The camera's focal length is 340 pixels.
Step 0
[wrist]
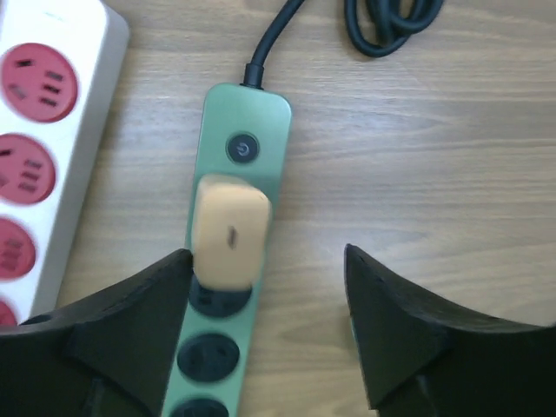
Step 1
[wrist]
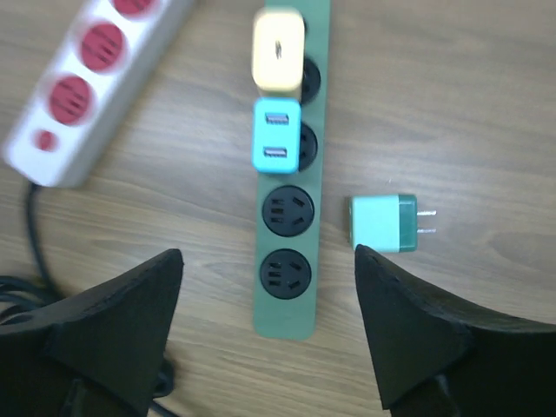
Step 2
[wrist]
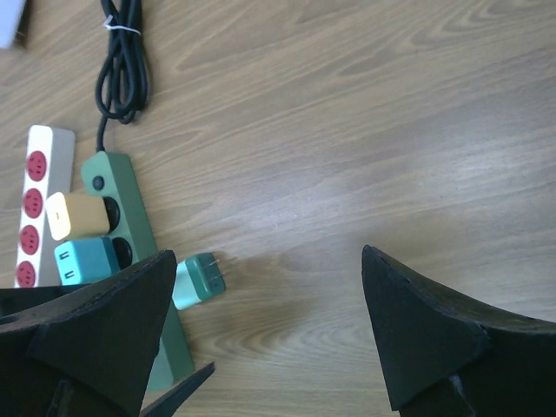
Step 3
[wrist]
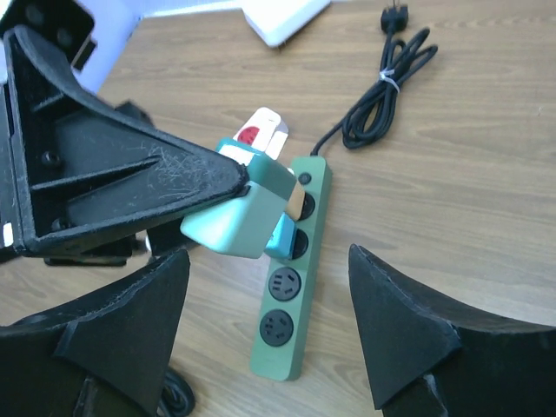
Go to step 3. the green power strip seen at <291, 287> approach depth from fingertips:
8.5cm.
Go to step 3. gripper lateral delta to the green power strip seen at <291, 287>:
Right: 1.8cm.
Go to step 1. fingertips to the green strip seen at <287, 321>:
11.4cm.
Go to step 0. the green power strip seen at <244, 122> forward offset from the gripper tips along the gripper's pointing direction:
6.6cm.
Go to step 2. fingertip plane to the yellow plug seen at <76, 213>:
12.0cm.
